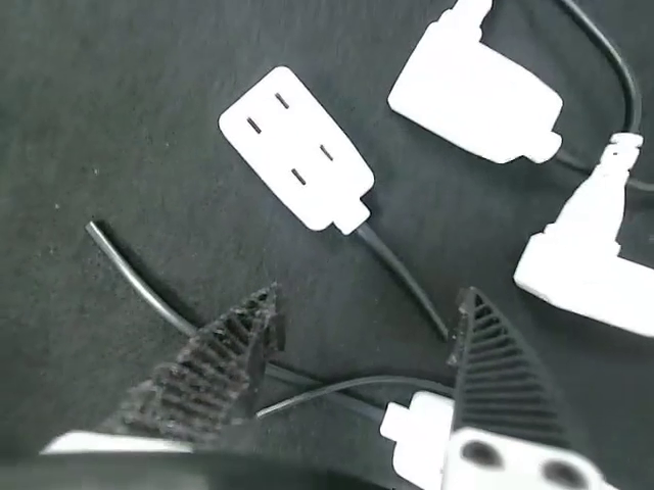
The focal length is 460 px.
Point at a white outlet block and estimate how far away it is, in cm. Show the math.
Location: (297, 148)
Edges: (247, 92), (361, 223)
Size in the image = sqrt((361 - 247)^2 + (223 - 92)^2) = 174 px
Actual size: about 5.6 cm
Depth = focal length * actual size / size in the image = 460 * 5.6 / 174 = 14.8 cm
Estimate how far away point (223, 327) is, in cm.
11.3
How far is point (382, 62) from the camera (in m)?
0.155
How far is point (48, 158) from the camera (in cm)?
15.2
